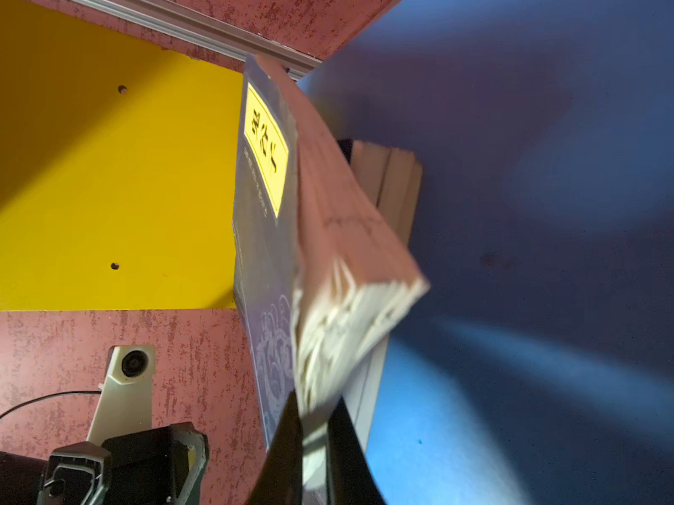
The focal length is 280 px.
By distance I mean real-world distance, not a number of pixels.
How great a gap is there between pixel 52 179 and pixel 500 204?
0.275 m

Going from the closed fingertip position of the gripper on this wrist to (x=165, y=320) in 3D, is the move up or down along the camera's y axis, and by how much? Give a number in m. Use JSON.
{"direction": "down", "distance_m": 0.074}

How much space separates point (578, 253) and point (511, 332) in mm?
25

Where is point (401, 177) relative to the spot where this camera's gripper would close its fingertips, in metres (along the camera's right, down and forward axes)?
(0.033, -0.073, 0.007)

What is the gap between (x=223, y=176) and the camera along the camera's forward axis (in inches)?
9.55

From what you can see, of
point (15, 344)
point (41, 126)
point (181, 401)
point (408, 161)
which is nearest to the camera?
point (408, 161)

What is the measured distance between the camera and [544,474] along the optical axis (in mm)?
75

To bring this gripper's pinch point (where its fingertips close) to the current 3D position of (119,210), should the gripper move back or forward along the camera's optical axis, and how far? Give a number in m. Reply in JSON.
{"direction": "forward", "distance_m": 0.114}

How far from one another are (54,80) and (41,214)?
8.9 centimetres

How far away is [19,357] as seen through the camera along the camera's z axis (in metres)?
0.413

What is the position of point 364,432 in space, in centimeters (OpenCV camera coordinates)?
(1.1, 7.4, 12.8)

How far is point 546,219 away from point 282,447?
83 mm

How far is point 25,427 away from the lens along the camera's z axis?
43.4cm

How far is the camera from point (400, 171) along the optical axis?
101mm

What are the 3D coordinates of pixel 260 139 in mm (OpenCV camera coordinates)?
(-33, -46, 118)

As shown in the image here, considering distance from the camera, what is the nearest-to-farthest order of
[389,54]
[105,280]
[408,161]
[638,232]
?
[638,232]
[408,161]
[389,54]
[105,280]

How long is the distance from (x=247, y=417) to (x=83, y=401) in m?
0.316

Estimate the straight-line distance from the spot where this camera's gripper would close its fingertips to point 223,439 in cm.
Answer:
66.5

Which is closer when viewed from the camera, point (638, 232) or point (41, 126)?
point (638, 232)

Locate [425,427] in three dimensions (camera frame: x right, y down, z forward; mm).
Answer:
(30, 58, 105)

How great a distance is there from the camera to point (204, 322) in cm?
55.2

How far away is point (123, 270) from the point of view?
0.219 m

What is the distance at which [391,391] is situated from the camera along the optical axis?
119 millimetres

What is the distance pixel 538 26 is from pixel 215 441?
0.757m

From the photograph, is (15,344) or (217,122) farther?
(15,344)

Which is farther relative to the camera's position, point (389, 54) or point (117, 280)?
point (117, 280)

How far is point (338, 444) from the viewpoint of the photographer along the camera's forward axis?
0.232 feet
